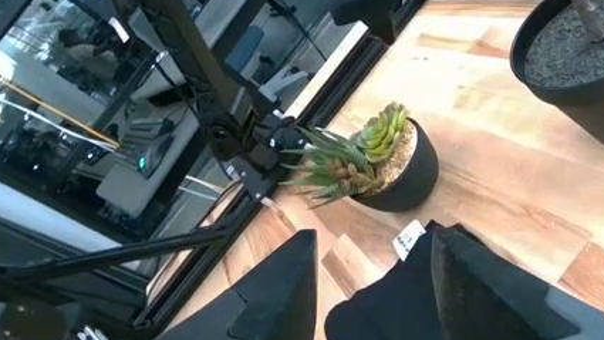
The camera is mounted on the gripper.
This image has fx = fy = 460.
| far object the point at (432, 172) vs the point at (30, 236) | The point at (30, 236). |
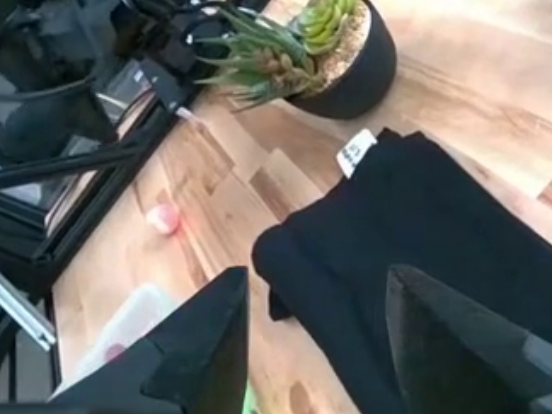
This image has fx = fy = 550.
| far object the point at (11, 302) vs the point at (375, 343) | The point at (11, 302). |
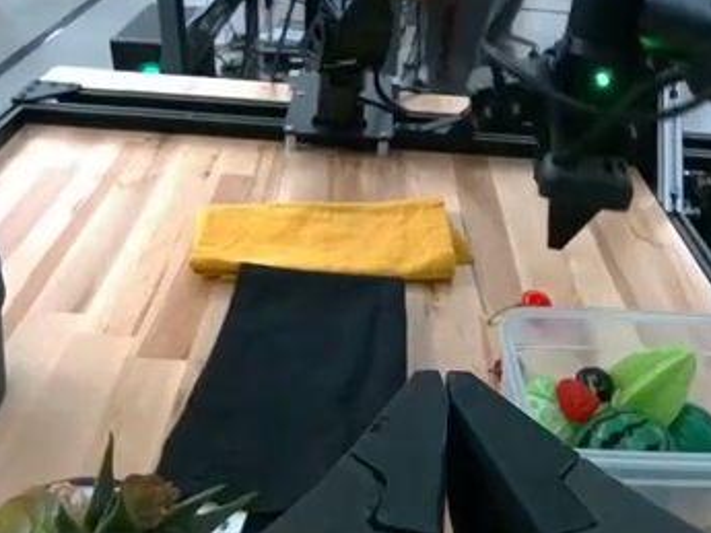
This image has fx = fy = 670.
| far object the point at (221, 169) vs the point at (557, 278) | The point at (221, 169). |
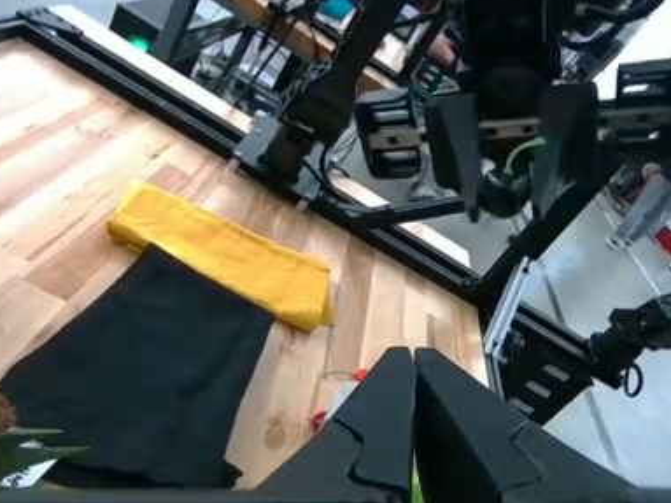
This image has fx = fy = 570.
| far object the point at (39, 386) vs the point at (340, 14) | The point at (340, 14). |
